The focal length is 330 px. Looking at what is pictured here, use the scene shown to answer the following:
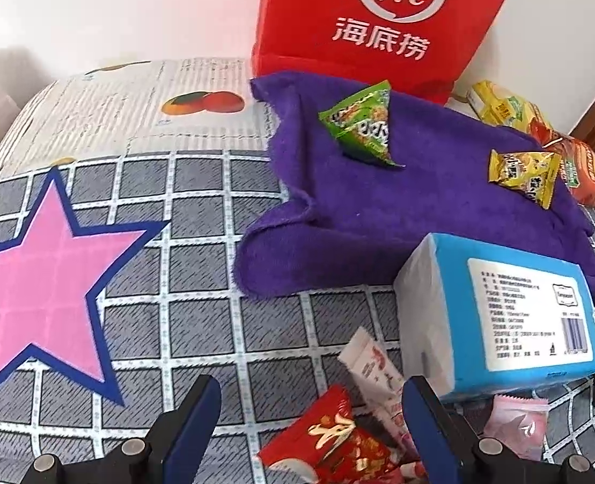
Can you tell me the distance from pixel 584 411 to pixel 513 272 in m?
0.177

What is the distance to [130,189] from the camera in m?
0.223

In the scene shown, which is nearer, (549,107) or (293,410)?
(293,410)

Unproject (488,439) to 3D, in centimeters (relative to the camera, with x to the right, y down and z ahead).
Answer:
(5.0, 4.9, 6.3)

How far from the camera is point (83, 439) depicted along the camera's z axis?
125 mm

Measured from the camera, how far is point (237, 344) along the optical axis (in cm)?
17.5

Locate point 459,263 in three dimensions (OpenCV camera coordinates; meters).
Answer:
(0.087, 0.009, 0.163)

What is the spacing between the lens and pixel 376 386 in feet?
0.460

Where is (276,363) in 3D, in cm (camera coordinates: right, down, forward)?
(-1.2, 6.6, 17.3)

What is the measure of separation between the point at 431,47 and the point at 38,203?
384mm

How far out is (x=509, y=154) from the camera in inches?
12.38

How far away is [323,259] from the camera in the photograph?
0.620ft

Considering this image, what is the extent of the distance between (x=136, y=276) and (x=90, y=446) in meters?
0.105

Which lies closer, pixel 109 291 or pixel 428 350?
pixel 428 350

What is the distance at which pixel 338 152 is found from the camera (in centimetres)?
28.0

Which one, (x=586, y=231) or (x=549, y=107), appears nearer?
(x=586, y=231)

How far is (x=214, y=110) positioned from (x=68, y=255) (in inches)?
7.50

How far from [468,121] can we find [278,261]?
296 millimetres

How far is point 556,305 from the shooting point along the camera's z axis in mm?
161

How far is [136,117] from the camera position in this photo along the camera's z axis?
0.278 m

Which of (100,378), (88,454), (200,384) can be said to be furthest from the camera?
(100,378)

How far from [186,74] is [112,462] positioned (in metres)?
0.386

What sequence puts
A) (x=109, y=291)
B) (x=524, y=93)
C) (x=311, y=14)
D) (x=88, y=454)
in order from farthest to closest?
(x=524, y=93) > (x=311, y=14) > (x=109, y=291) > (x=88, y=454)
